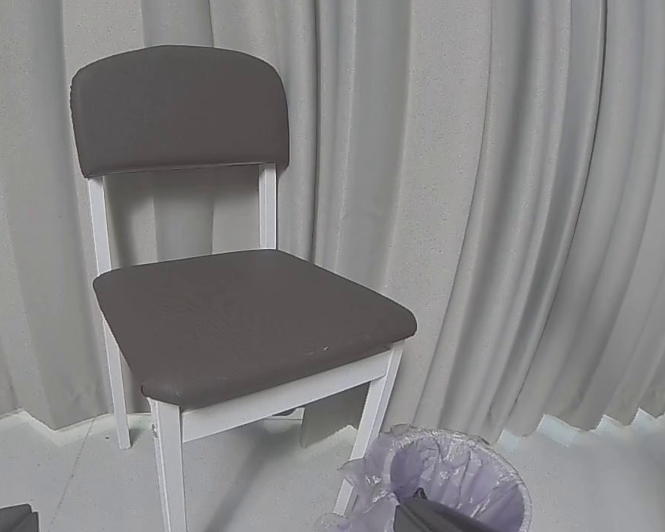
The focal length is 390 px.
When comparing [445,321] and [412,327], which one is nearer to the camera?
[412,327]

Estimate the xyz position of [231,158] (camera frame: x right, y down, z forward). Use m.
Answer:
(-0.169, -0.192, 0.666)

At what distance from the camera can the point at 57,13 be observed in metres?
0.501

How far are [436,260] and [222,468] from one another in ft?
1.955

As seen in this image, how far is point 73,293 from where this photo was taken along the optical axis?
637 millimetres

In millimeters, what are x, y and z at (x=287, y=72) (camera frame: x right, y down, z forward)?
(-64, -347, 676)

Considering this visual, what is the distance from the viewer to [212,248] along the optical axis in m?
0.807

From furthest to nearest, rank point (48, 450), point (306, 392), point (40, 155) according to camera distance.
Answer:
1. point (48, 450)
2. point (40, 155)
3. point (306, 392)

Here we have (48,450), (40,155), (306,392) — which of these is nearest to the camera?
(306,392)

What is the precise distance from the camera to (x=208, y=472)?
0.706 metres

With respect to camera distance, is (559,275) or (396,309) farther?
(559,275)

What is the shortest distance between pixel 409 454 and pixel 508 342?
357mm

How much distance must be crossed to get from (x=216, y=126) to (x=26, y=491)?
797mm

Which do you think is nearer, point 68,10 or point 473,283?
point 68,10

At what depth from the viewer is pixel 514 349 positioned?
0.868 meters

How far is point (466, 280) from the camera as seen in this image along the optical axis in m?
0.819

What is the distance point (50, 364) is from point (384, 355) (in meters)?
0.644

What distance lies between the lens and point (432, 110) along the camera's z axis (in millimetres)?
696

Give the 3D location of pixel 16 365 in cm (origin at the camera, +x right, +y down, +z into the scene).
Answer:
(-66.7, 20.6, 63.6)

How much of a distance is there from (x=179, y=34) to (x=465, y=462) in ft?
2.844

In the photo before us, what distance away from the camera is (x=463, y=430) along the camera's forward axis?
0.870m

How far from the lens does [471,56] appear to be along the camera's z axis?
2.117ft

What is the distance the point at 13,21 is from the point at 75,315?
0.558 m
